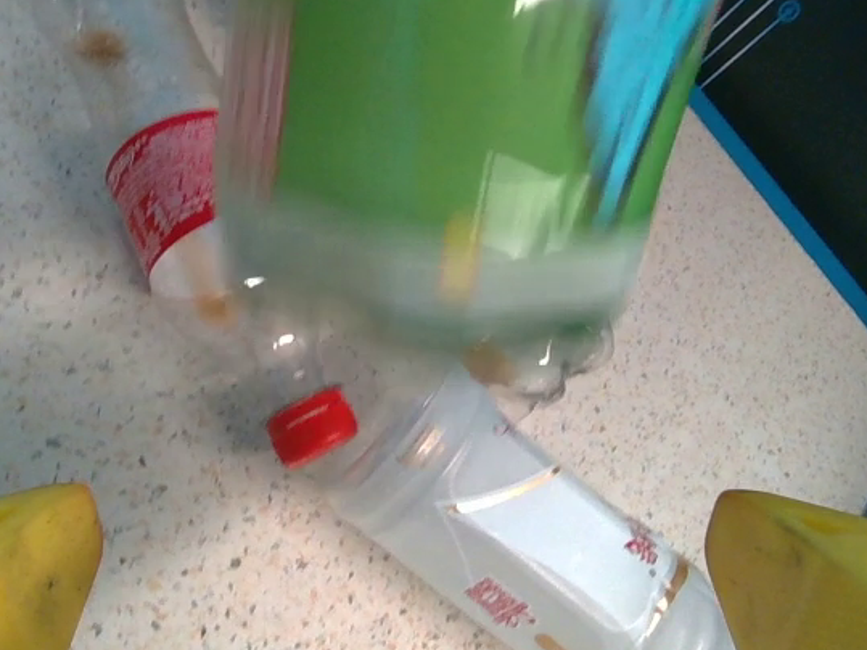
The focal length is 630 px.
The forward distance from the fingertips along the gripper's pointing direction to the bottle @ (570, 580) is 7.2 cm.
Centering the claw on the bottle @ (570, 580) means moving it 5.5 cm right and 10.3 cm down.
Relative to my fingers, the red cap is on my left.
The fingertips would draw even with the red cap after a forward move of 9.2 cm.
